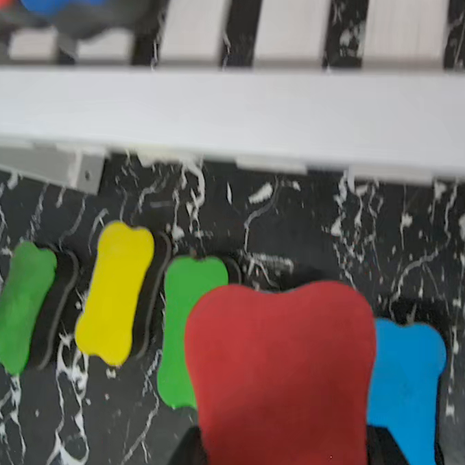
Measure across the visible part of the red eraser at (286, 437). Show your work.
Actual size ≈ 3.0 cm
Endpoints: (201, 437), (365, 437)
Apparent size = 365 − 201 = 164 px
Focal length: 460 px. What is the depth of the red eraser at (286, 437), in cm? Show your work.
Depth = focal length × actual size / apparent size = 460 × 3.0 / 164 = 8.4 cm
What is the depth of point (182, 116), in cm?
12.5
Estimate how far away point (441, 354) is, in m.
0.204
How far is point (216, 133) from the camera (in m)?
0.121
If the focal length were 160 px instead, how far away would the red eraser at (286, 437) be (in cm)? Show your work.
Depth = focal length × actual size / apparent size = 160 × 3.0 / 164 = 2.9 cm
